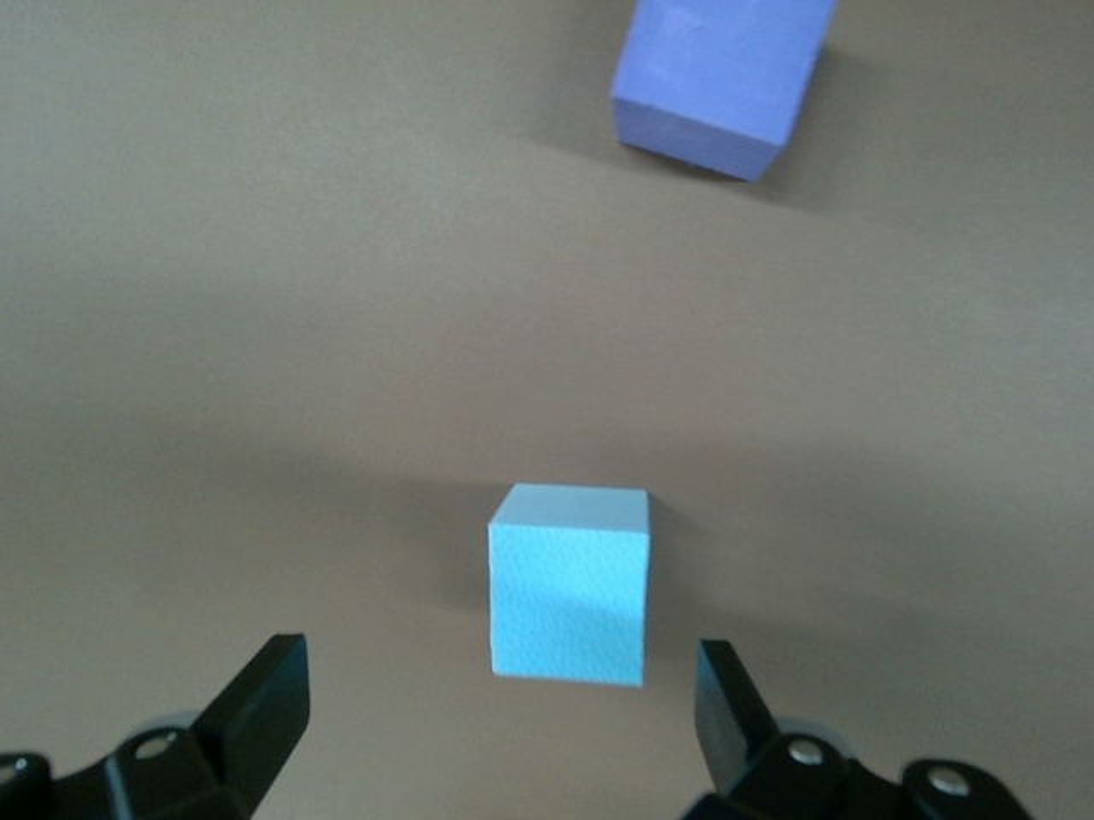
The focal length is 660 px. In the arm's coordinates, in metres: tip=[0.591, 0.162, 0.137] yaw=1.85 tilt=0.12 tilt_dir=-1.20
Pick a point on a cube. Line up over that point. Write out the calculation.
Cube: at (571, 579)
Going straight down, the gripper lands at: (545, 551)
Error right in the image ≈ 0.009 m
Error up in the image ≈ -0.011 m
Image right, in the arm's axes = (cos(yaw), sin(yaw)) = (cos(1.85), sin(1.85)) = (-0.276, 0.961)
Image up, in the arm's axes = (-sin(yaw), cos(yaw)) = (-0.961, -0.276)
Move = error right × image right + error up × image up = 0.009 × (-0.276, 0.961) + (-0.011) × (-0.961, -0.276) = (0.008, 0.012) m
Goal = tip + move = (0.591, 0.162) + (0.008, 0.012) = (0.599, 0.174) m
Distance to move = √(0.008² + 0.012²) = 0.014 m
Lined up to begin with (within 0.02 m)? 0.014 < 0.02, so yes
